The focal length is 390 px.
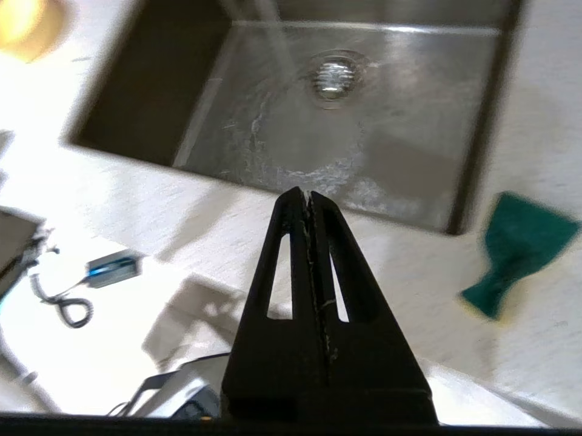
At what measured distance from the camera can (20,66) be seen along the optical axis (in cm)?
56.1

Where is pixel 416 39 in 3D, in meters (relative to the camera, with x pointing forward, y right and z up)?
(0.643, 0.200, 0.289)

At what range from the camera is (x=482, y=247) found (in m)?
0.34

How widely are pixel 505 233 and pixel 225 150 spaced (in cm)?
48.5

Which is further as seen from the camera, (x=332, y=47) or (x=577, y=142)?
(x=332, y=47)

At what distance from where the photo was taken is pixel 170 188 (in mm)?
429

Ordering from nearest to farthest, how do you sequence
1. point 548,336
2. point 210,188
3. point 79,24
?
point 548,336 < point 210,188 < point 79,24

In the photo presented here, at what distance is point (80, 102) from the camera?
1.667 feet

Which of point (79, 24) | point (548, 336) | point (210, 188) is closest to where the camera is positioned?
point (548, 336)

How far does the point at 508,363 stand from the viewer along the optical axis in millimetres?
305

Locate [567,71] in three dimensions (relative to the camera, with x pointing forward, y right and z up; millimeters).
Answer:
(372, 253, 135)

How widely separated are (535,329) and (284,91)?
1.741ft

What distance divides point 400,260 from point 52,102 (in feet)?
1.65

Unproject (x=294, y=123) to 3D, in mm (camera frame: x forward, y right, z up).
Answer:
(669, 4, 162)

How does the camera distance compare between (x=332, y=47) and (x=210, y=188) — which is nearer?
(x=210, y=188)

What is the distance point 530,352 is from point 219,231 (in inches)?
11.28

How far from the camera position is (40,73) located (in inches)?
21.46

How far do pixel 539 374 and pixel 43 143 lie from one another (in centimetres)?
59.7

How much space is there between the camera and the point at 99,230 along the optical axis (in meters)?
0.44

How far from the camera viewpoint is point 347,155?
24.60 inches

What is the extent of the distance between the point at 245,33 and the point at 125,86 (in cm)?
29.6

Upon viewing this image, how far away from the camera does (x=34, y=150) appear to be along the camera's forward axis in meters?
0.50

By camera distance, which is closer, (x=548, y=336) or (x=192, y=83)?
(x=548, y=336)
